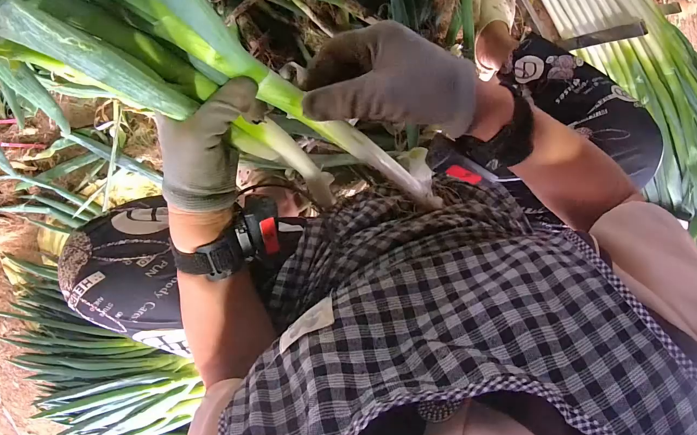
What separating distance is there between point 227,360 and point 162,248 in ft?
0.43

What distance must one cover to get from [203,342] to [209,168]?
176 millimetres

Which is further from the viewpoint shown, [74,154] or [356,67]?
[74,154]

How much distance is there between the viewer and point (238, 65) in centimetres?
20.3

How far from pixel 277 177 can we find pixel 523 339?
0.56 meters

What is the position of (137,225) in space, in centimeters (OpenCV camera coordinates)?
(-21.8, 0.9, 29.6)

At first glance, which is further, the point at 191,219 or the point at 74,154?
the point at 74,154

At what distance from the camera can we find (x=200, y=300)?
0.912 feet

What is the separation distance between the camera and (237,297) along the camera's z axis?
29.9 cm

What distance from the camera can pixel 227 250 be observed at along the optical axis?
274 mm

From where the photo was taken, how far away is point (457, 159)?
0.27m

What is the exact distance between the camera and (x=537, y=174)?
256 mm

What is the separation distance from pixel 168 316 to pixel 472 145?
1.112 feet

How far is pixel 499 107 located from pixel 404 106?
7.3cm

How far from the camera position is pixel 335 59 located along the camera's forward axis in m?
0.23

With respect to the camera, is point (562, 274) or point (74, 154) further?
point (74, 154)

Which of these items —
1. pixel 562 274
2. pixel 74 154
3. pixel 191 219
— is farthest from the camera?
pixel 74 154

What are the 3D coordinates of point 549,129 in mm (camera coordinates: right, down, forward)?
(164, -69, 227)

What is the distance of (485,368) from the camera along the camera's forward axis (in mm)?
141

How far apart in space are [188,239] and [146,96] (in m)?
0.14

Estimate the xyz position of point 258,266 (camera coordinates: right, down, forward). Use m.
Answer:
(-0.090, 0.050, 0.323)

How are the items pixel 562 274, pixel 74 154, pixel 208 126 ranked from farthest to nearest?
1. pixel 74 154
2. pixel 208 126
3. pixel 562 274

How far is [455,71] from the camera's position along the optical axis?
206mm
